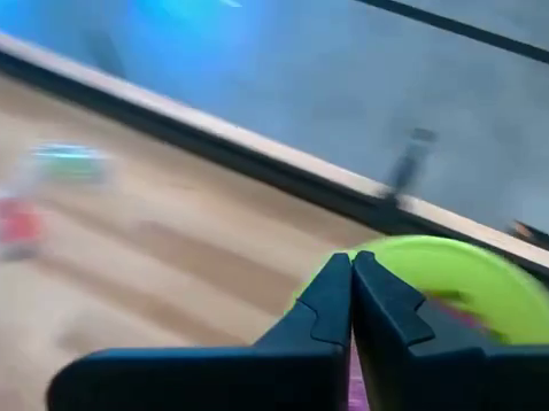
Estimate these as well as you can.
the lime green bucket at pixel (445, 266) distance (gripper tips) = 0.119 meters
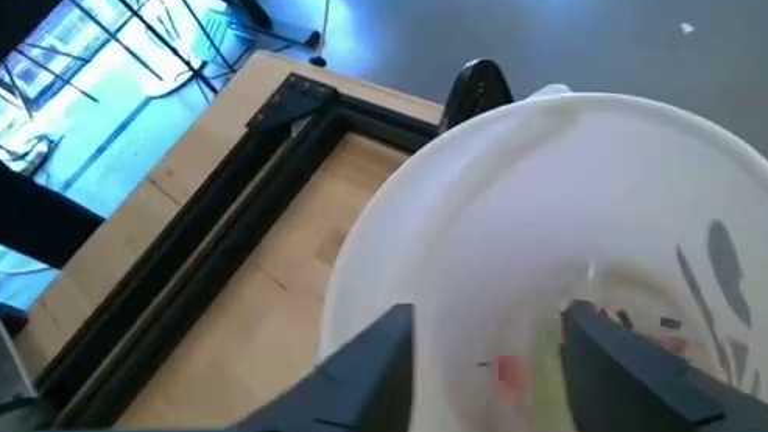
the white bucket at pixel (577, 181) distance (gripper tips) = 0.112 meters
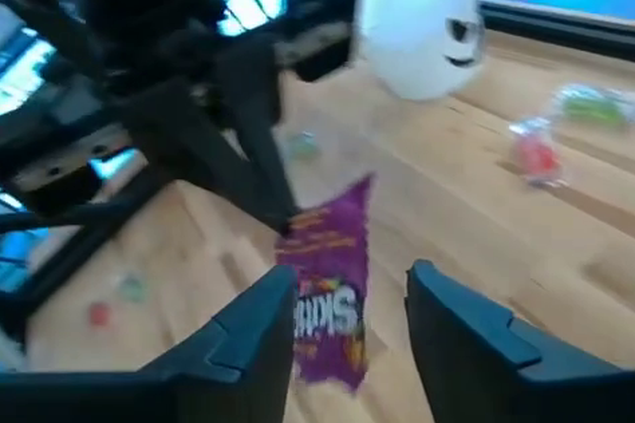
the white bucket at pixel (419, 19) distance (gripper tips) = 0.344 meters
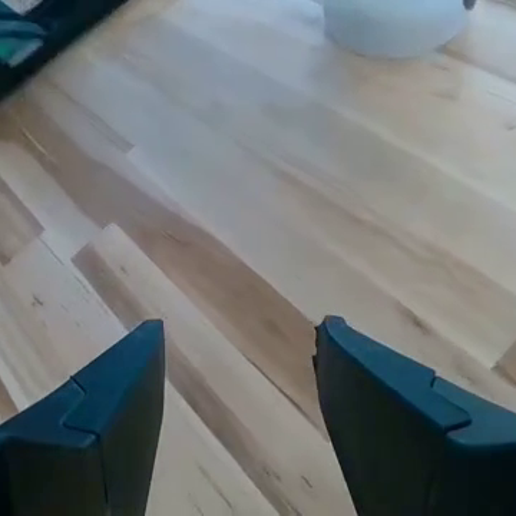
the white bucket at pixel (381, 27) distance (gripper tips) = 0.323 meters
